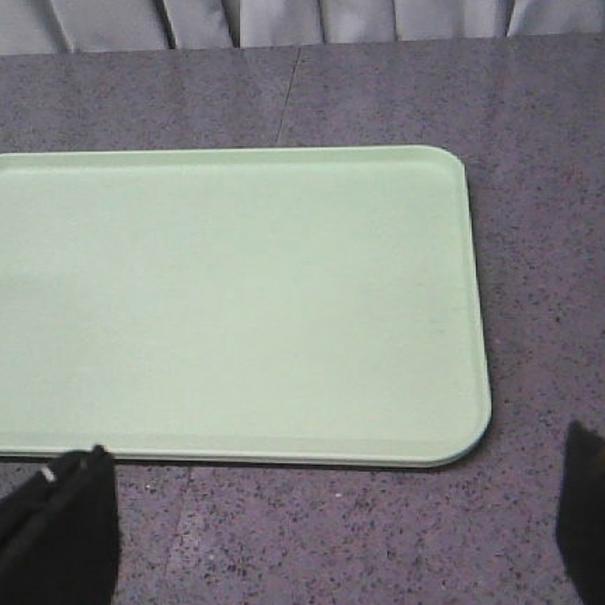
* **the green tray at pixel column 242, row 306 left-right relation to gripper:** left
* **forward reach from the jaw tips to the green tray (cm):** 29
